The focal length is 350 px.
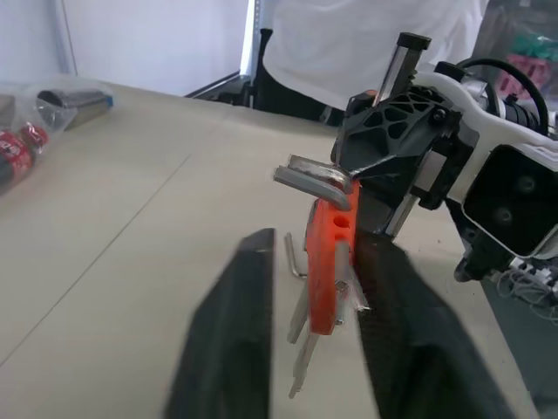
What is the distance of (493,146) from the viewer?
0.503 ft

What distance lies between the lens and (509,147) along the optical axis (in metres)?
0.147

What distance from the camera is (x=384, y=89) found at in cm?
15.4

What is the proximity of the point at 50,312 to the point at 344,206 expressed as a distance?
290mm

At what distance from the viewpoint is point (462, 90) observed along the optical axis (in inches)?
6.39

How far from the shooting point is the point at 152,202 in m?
0.418

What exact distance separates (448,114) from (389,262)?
3.98 inches

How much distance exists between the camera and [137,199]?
1.376 feet

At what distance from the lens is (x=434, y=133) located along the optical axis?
0.144 meters

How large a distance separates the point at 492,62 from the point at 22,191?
490 millimetres

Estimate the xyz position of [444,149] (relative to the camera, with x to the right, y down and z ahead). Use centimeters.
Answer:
(7.4, -2.7, 15.3)

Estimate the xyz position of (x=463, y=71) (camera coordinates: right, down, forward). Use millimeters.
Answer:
(103, -78, 189)

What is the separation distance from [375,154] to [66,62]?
46.50 inches

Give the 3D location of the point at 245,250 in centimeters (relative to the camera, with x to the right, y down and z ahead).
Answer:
(-0.8, 0.9, 7.9)

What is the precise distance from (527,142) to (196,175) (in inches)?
15.88

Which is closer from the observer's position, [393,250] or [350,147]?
[393,250]

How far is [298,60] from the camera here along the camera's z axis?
669mm

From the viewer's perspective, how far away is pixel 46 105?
1.588ft

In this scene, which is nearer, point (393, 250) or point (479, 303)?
point (393, 250)

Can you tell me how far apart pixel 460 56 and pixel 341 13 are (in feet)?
0.747

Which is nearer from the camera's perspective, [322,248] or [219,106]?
[322,248]

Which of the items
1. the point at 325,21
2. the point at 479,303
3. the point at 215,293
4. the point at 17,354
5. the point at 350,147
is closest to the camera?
the point at 215,293

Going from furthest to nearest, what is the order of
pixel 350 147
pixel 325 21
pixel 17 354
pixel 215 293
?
pixel 325 21
pixel 17 354
pixel 350 147
pixel 215 293
